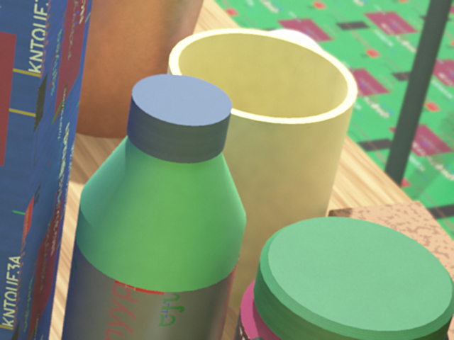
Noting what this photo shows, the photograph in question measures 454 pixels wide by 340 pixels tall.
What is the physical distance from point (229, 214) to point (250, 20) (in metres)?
1.940

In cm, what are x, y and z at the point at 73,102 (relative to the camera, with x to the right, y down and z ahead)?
(-4.8, -2.1, 43.2)

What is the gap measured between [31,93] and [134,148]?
53 mm

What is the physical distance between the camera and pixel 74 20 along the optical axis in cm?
40.0

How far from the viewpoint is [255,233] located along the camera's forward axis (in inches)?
20.62

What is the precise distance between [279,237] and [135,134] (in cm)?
5.2

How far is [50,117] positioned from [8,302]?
0.056 m

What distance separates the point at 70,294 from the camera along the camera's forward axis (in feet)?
1.443

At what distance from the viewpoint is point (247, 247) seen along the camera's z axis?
527mm

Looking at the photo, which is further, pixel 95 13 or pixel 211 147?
pixel 95 13

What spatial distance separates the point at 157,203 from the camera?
409 millimetres

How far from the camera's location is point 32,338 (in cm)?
45.4

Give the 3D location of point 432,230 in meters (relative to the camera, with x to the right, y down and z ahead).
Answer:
(0.079, 0.023, 0.536)

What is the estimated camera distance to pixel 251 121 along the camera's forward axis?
0.498 m

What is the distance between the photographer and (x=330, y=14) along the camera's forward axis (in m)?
2.414

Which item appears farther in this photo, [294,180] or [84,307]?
[294,180]

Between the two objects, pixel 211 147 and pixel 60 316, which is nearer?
pixel 211 147
